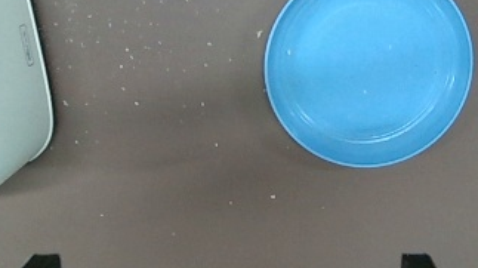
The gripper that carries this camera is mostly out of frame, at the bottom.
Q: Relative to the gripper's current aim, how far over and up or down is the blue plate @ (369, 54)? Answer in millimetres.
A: right 107 millimetres / up 23 millimetres
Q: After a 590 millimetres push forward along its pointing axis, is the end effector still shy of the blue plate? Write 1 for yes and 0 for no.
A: 0
